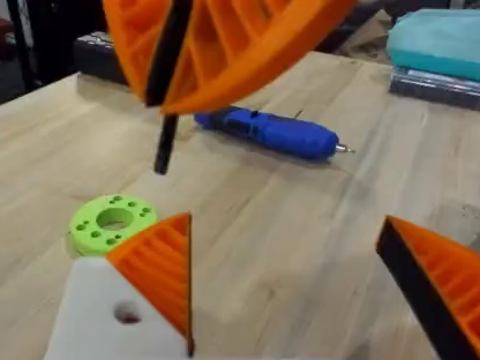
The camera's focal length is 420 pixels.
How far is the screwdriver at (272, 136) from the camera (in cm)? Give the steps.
Actual span ≈ 4.2 cm
Edges: (270, 148), (278, 116)
Span in the image = sqrt((278 - 270)^2 + (148 - 116)^2) = 33 px
Depth = focal length * actual span / span in the image = 420 * 4.2 / 33 = 53.5 cm
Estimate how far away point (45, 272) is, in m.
0.39
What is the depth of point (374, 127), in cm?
64.0
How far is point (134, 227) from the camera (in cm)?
41.2
